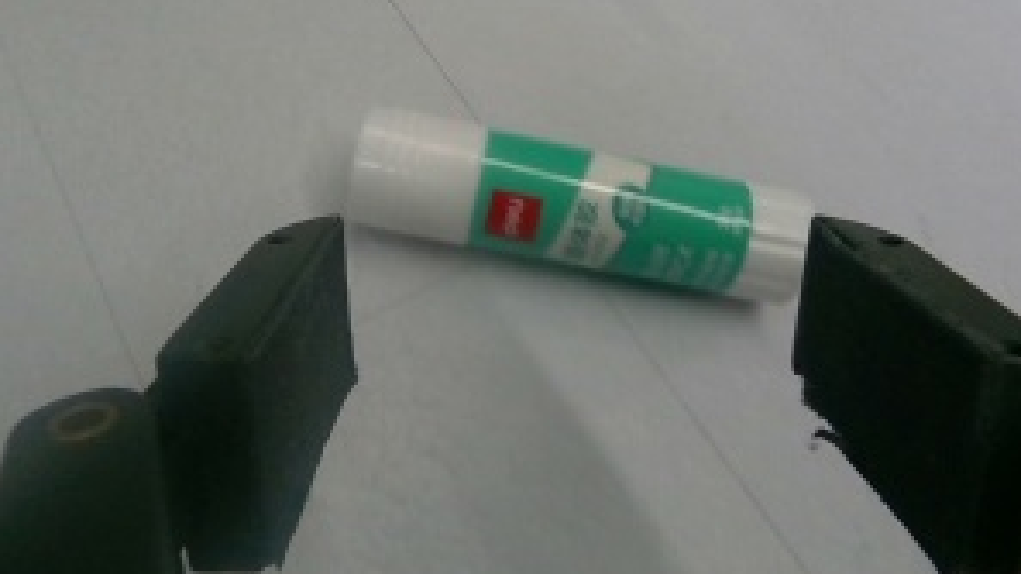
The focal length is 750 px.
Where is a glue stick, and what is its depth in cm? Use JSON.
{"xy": [496, 190], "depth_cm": 15.0}
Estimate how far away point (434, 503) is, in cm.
14.1
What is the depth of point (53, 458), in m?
0.061
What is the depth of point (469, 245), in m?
0.159
